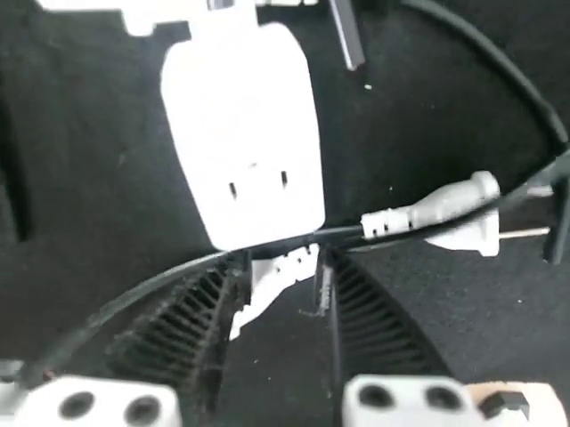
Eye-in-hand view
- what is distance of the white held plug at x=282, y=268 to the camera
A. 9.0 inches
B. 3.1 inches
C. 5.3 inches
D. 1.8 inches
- C.
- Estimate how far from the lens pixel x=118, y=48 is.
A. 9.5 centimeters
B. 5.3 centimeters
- A.
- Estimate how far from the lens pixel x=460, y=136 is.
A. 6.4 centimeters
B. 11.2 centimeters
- B.
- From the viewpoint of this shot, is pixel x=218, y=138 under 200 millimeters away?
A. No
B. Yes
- B.
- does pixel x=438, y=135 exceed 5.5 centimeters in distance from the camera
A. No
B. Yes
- B.
